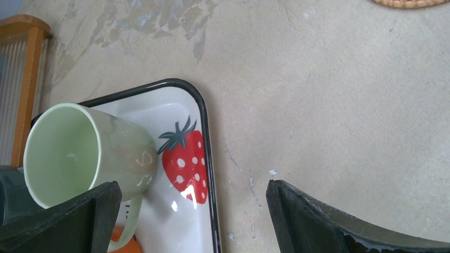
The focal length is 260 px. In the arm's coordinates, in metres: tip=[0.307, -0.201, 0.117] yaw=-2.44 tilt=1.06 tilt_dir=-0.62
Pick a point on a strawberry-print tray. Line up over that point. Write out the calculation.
Strawberry-print tray: at (176, 233)
Spot straight below the gripper: (242, 187)
Offset right in the image ≈ -0.066 m
Offset up in the image ≈ -0.044 m
Image right, in the arm's axes = (cos(yaw), sin(yaw)) = (cos(-2.44), sin(-2.44)) = (-0.764, -0.645)
Image up, in the arm's axes = (-sin(yaw), cos(yaw)) = (0.645, -0.764)
Move = offset right · image right + offset up · image up = -0.066 · (-0.764, -0.645) + (-0.044) · (0.645, -0.764) = (0.022, 0.076) m
Target = tip + move = (0.307, -0.201) + (0.022, 0.076) = (0.329, -0.125) m
Distance to move = √(0.022² + 0.076²) = 0.079 m
Already lined up (within 0.02 m)? 0.079 ≥ 0.02, so no
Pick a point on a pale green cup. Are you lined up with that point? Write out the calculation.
Pale green cup: at (89, 149)
Spot straight below the gripper: (242, 187)
Offset right in the image ≈ -0.152 m
Offset up in the image ≈ 0.039 m
Image right, in the arm's axes = (cos(yaw), sin(yaw)) = (cos(-2.44), sin(-2.44)) = (-0.764, -0.645)
Image up, in the arm's axes = (-sin(yaw), cos(yaw)) = (0.645, -0.764)
Move = offset right · image right + offset up · image up = -0.152 · (-0.764, -0.645) + 0.039 · (0.645, -0.764) = (0.141, 0.068) m
Target = tip + move = (0.307, -0.201) + (0.141, 0.068) = (0.448, -0.133) m
Distance to move = √(0.141² + 0.068²) = 0.157 m
Lined up (within 0.02 m)? 0.157 ≥ 0.02, so no
